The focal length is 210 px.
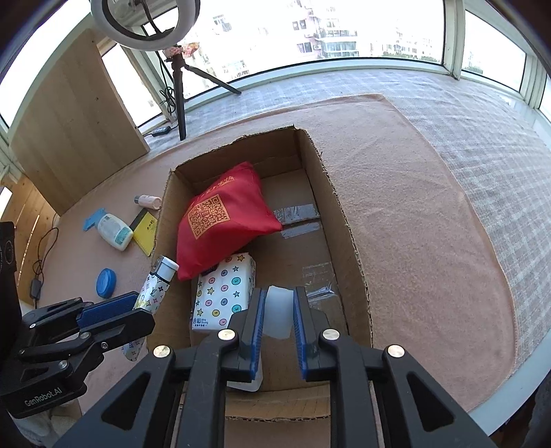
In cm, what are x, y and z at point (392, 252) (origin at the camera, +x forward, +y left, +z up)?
(19.1, -11.7, -1.3)

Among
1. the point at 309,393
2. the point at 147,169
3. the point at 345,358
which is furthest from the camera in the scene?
the point at 147,169

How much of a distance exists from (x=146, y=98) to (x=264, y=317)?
642 millimetres

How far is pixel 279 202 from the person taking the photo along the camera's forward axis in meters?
0.242

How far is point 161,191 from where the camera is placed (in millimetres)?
323

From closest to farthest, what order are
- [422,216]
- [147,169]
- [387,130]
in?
[422,216] < [387,130] < [147,169]

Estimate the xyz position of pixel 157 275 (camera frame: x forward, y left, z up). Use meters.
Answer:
(0.127, 0.081, -0.024)

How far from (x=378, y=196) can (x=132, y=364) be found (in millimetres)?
376

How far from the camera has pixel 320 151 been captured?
0.901 ft

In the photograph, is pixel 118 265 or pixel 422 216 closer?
pixel 422 216

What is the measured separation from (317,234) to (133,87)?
619 mm

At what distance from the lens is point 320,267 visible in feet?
0.650

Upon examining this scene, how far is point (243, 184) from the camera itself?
0.658 feet

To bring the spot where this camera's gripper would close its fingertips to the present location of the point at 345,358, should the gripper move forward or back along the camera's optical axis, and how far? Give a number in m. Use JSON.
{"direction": "back", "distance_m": 0.066}

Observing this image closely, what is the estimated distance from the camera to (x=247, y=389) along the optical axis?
0.140 metres

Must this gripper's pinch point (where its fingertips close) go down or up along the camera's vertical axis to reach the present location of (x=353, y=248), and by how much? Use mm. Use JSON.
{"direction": "up", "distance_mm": 30}

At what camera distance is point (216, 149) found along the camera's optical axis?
225 millimetres

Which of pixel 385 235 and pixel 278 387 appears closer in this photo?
pixel 278 387

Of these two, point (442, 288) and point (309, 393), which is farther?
point (442, 288)

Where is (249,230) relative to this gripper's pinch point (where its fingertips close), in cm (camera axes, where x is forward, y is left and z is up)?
(4.0, 2.3, 4.4)

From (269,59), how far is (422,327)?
62.8 cm

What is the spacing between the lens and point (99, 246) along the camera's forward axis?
31.5 cm

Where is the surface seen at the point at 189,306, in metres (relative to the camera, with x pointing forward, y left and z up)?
(0.208, 0.094, -0.072)

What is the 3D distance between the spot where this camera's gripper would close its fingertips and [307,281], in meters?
0.072

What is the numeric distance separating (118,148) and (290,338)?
0.561 m

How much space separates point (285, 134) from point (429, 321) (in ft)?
0.803

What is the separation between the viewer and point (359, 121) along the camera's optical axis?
0.952 feet
